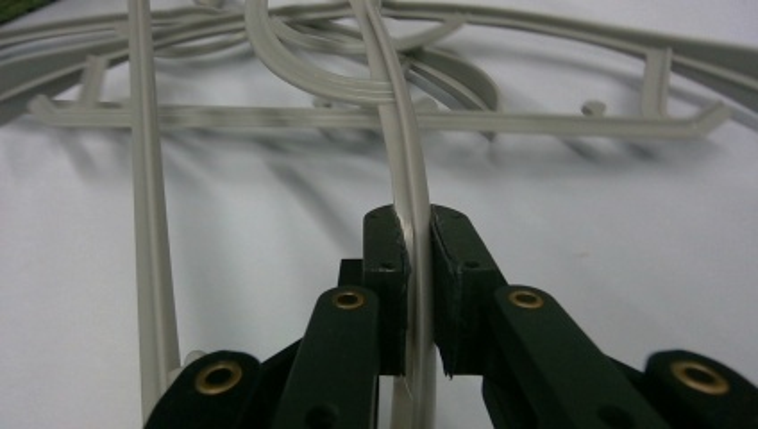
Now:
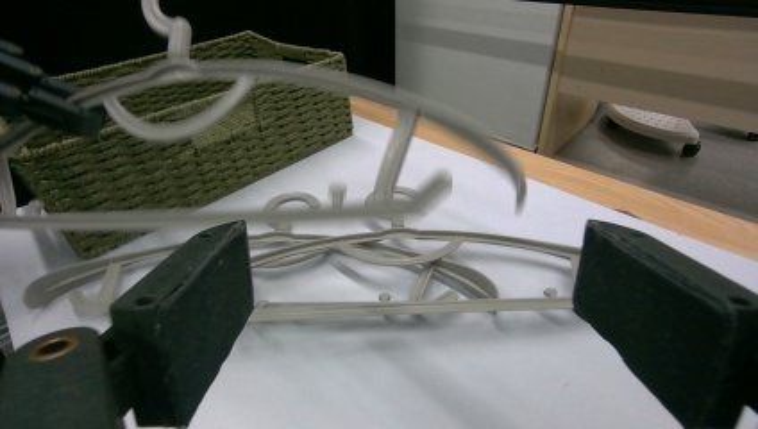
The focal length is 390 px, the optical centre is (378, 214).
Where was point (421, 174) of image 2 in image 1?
out of view
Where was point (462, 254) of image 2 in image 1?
[464, 47]
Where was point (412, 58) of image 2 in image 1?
out of view
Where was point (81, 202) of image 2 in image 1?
out of view
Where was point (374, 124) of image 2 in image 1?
out of view
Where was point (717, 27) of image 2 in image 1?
out of view
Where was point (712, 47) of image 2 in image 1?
out of view
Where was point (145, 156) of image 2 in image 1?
out of view
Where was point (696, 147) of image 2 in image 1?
out of view
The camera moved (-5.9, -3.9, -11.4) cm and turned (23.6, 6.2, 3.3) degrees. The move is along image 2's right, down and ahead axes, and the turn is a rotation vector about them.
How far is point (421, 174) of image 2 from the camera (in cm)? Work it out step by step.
Same point in image 1: out of view, so can't triangulate
Depth: about 49.6 cm
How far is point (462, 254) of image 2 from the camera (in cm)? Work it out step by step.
Same point in image 1: (464, 47)
Lens distortion: small
Without the rotation = (464, 47) rotated by (-23.6, -6.2, -3.3) degrees = (411, 215)
Disparity in x = 411 - 462 = -51 px
Pixels from centre = 411 - 378 = 33 px
Depth = (focal length * move right - pixels from centre * move ahead) / disparity = (390 * (-5.9) - 33 * (-11.4)) / (-51) = (-2301 - (-376.2)) / (-51) = -1924.8 / (-51) = 37.7 cm
